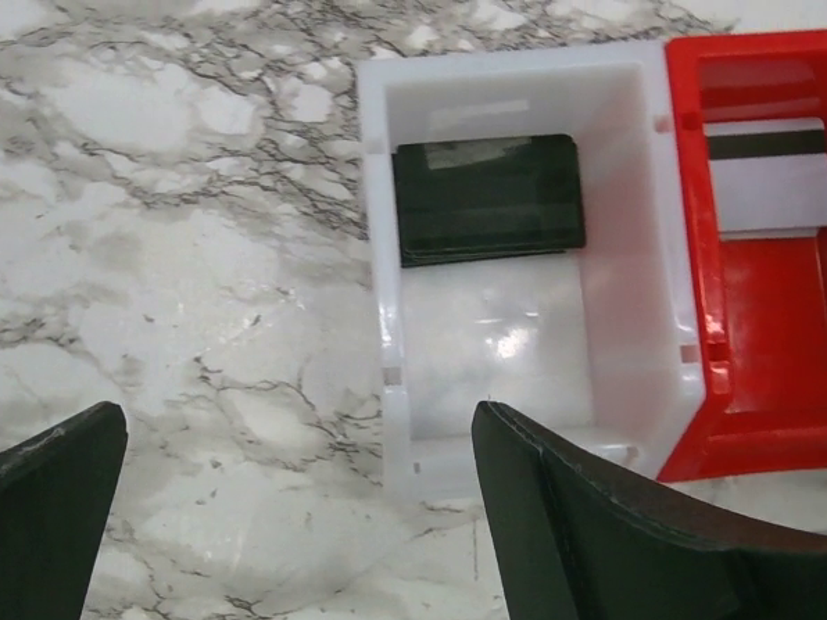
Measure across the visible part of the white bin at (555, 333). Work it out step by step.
Physical span ≈ 11.9 cm
Edge pixels: (374, 281), (687, 259)
Span in pixels = √((687 − 374)² + (281 − 259)²) = 314 px
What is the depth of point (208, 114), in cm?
31.5
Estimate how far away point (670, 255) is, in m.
0.226
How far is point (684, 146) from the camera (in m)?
0.228
